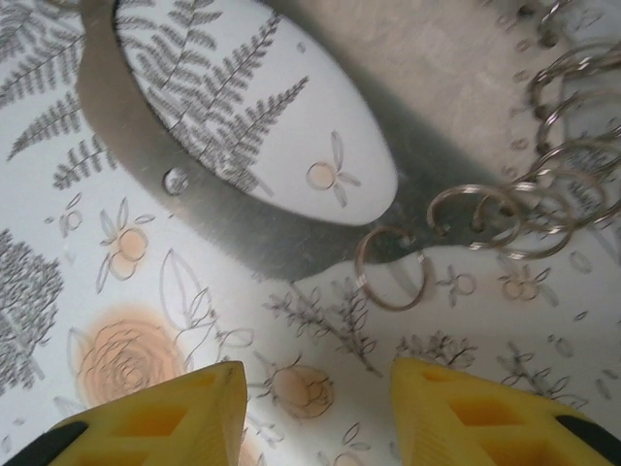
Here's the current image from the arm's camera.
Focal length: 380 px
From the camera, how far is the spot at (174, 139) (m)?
Depth: 0.124 m.
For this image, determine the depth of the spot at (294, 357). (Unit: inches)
Around 4.5 in.
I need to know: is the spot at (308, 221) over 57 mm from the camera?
Yes
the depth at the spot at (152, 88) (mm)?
The spot at (152, 88) sits about 126 mm away.
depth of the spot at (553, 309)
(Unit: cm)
It's roughly 10.3 cm from the lens.
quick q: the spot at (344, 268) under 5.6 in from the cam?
Yes
